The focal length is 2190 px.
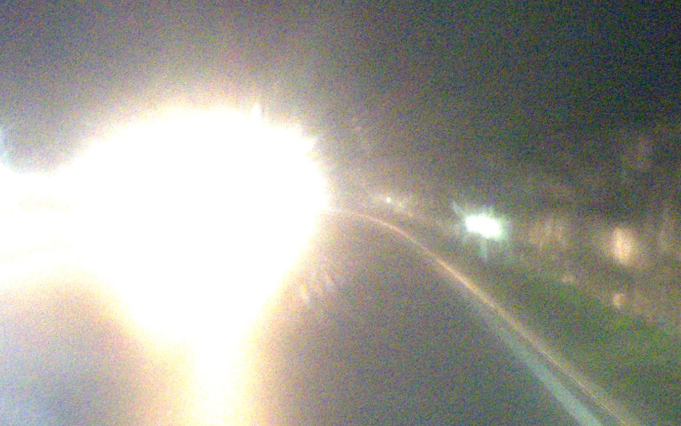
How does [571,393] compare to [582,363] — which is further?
[582,363]

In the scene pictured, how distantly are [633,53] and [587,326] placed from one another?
112 feet

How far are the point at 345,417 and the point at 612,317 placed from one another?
8430 millimetres

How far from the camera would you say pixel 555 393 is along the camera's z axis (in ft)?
53.6

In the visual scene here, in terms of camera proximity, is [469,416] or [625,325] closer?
[469,416]

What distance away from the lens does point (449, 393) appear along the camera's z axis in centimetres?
1613

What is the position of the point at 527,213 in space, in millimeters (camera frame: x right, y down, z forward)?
(3222, 6, 37737)

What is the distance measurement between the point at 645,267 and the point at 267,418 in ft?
28.2

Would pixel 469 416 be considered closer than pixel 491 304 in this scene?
Yes

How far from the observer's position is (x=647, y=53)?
178 ft

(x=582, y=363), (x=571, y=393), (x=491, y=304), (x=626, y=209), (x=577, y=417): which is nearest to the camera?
(x=577, y=417)

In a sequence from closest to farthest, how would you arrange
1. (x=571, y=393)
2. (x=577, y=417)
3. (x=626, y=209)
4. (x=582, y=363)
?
(x=577, y=417), (x=571, y=393), (x=582, y=363), (x=626, y=209)

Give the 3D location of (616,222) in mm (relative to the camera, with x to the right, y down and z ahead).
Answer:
(3194, 109, 25318)

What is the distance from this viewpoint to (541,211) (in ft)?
125

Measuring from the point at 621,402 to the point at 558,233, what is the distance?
18135 millimetres

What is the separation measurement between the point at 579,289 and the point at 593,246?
1.12 metres

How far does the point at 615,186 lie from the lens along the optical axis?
85.4 feet

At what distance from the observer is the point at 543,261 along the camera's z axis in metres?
33.4

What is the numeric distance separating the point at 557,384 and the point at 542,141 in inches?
780

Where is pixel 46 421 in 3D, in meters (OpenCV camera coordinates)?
(-1.84, 1.30, 13.77)

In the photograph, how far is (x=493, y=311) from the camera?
25825 millimetres

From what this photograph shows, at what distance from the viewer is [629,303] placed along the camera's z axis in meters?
22.8

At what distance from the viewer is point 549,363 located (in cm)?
1868
